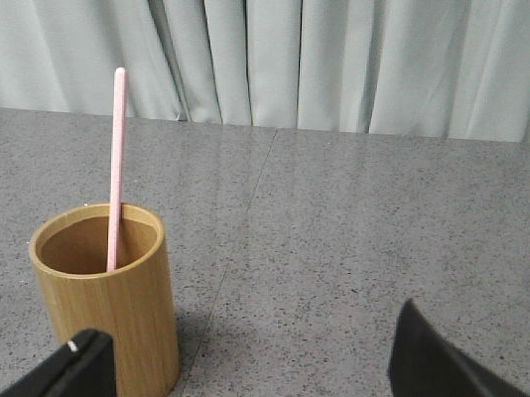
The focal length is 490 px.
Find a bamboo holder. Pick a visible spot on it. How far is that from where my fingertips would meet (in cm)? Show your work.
Where the fingertips would meet: pixel (252, 360), depth ≈ 11.7 cm
Bamboo holder: pixel (125, 303), depth ≈ 29.2 cm
Ahead = object depth - fingertip depth = 29.2 - 11.7 = 17.5 cm
Right of the fingertips ≈ -7.1 cm
Down from the fingertips ≈ 1.4 cm
Straight-line distance = sqrt(ahead^2 + right^2 + down^2) = sqrt(17.5^2 + (-7.1)^2 + 1.4^2) = 18.9 cm
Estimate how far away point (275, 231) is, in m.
0.532
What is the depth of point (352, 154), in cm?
68.1
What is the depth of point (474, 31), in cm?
64.2
